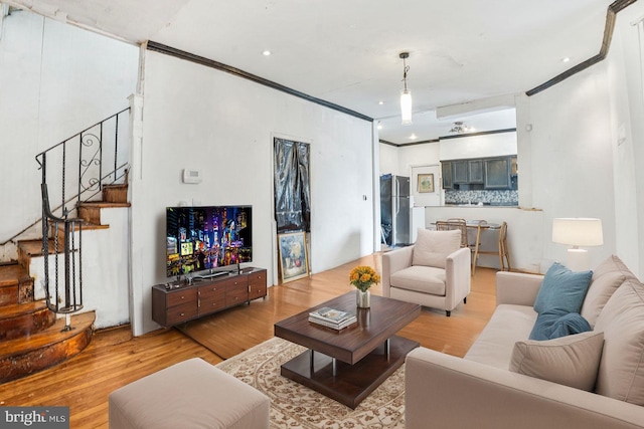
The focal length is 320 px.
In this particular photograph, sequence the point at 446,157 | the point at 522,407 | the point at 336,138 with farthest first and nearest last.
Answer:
the point at 446,157 → the point at 336,138 → the point at 522,407

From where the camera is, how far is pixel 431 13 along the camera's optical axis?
3035 mm

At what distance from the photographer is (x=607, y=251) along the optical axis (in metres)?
3.91

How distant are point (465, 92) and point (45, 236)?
5.90 meters

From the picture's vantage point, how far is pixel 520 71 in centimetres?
455

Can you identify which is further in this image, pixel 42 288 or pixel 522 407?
pixel 42 288

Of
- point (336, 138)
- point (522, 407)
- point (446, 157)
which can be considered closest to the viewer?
point (522, 407)

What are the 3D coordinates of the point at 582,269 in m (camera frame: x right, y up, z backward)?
(2.40, -0.51, -2.99)

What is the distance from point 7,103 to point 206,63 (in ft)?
7.11

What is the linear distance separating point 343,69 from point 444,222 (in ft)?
10.7

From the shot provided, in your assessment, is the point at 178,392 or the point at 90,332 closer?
the point at 178,392

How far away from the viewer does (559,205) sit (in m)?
4.79

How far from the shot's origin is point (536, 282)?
260cm

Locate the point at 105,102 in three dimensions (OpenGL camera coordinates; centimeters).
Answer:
(-280, 144, -418)

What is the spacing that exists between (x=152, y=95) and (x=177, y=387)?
304 centimetres

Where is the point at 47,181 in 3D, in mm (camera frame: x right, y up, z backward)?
(-3222, 390, -3801)

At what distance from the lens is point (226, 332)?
3215 mm

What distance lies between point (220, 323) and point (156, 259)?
0.97 metres

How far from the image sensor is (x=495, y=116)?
7180 millimetres

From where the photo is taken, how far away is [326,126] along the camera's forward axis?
229 inches

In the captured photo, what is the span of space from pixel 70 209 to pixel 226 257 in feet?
6.62

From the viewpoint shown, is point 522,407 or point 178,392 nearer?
point 522,407

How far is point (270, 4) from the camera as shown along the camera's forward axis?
2.87 meters
